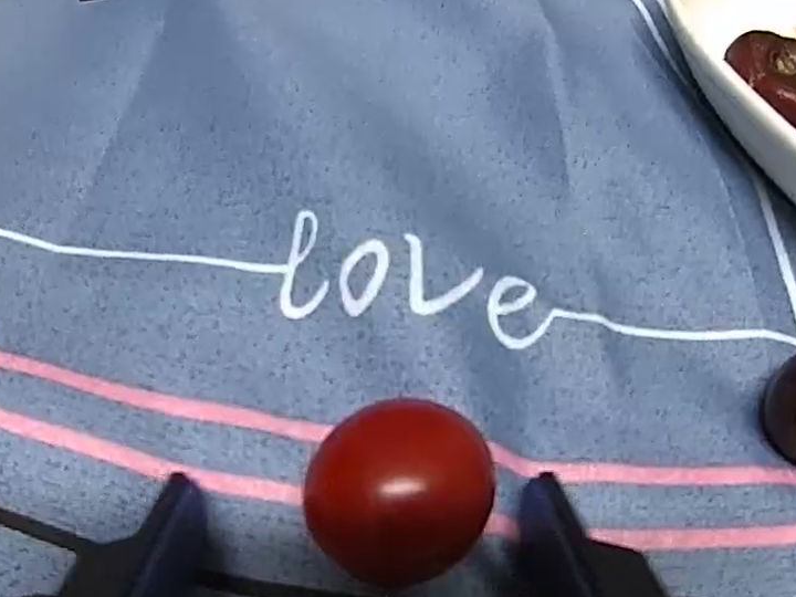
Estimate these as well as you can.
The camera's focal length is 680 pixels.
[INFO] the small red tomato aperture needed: 3 centimeters
